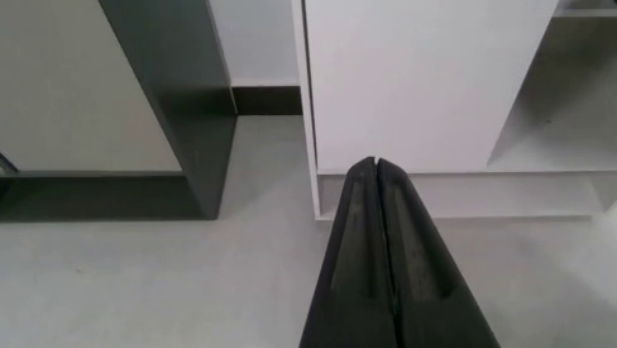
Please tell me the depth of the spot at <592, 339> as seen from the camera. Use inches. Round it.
21 inches

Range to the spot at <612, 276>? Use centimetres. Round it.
57 centimetres

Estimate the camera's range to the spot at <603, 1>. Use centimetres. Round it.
42 centimetres

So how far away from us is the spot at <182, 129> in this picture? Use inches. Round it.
22 inches

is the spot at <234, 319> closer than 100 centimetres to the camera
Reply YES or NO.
YES

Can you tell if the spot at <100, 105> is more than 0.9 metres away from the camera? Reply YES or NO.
NO

